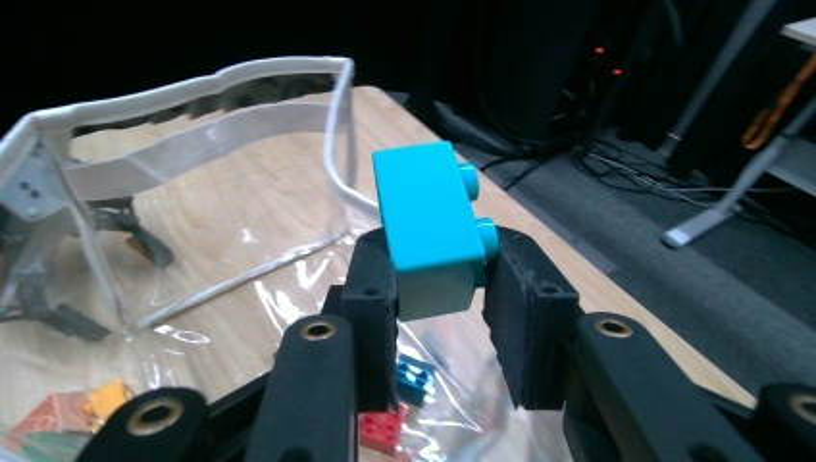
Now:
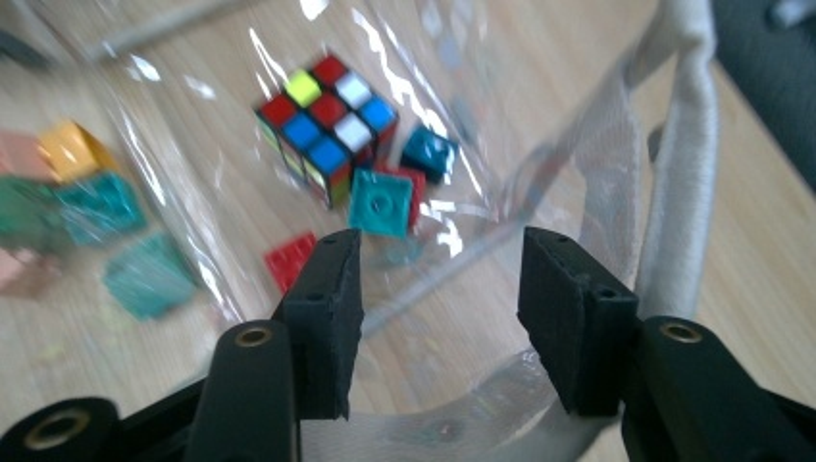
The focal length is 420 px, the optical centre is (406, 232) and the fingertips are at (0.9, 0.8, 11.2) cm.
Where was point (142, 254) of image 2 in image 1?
out of view
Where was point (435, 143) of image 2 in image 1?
[415, 369]
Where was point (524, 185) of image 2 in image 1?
[491, 391]
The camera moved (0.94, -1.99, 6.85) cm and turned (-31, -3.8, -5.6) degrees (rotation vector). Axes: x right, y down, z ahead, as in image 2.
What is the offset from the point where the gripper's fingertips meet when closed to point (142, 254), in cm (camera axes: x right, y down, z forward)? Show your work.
Match in image 1: out of view, so can't triangulate
Depth: about 22.5 cm
Right of the camera: about -14.3 cm
Down from the camera: about 1.2 cm
From the fingertips = (right, down, depth) - fingertips = (-14.3, 1.2, 22.5) - (0.9, 0.8, 11.2) = (-15.2, 0.4, 11.3) cm
Would the fingertips close on that exact spot? no
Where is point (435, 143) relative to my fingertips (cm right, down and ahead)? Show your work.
Match in image 1: (415, 369)
Lens distortion: small
Without the rotation = (415, 369) rotated by (31, 3.8, 5.6) degrees = (441, 138)
Parallax in x = 441 - 435 = 6 px, too small to triangulate
Depth: about 25.7 cm
Right of the camera = (x - centre x) * depth / focal length = (435 - 406) * 25.7 / 420 = 1.8 cm
Down from the camera = (y - centre y) * depth / focal length = (143 - 232) * 25.7 / 420 = -5.4 cm
From the fingertips = (right, down, depth) - fingertips = (1.8, -5.4, 25.7) - (0.9, 0.8, 11.2) = (0.9, -6.2, 14.5) cm
Would the fingertips close on that exact spot? no
